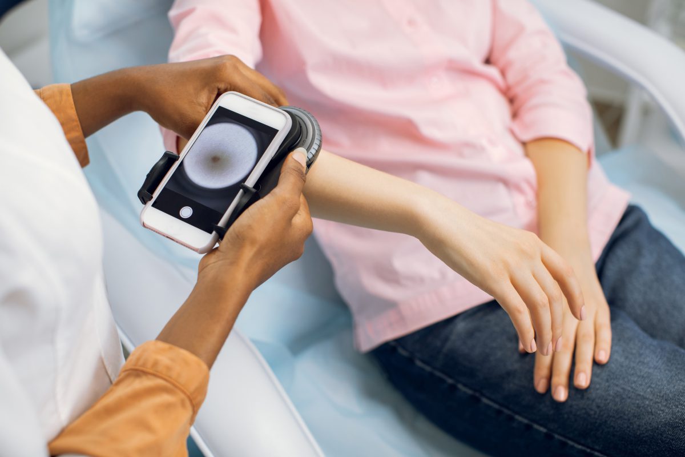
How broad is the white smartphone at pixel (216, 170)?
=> ~2.3 in
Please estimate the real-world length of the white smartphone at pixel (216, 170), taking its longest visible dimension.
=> ~5.3 in
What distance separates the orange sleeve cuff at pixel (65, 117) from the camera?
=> ~32.2 in
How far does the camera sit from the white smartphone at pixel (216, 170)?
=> ~29.2 in
